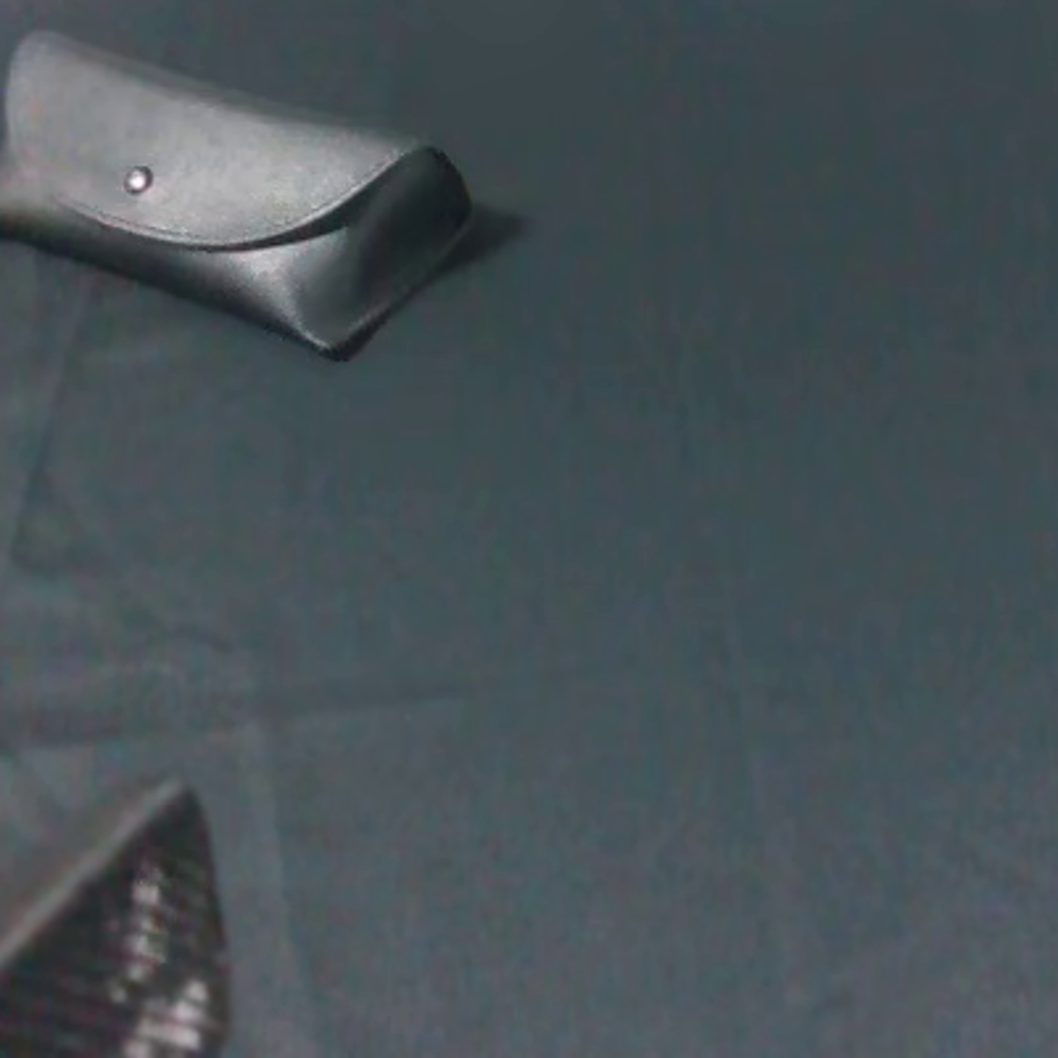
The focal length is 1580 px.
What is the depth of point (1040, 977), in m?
0.342
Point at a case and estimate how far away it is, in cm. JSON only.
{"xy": [220, 193], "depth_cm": 48.4}
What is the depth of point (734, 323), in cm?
48.2
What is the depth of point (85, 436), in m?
0.481
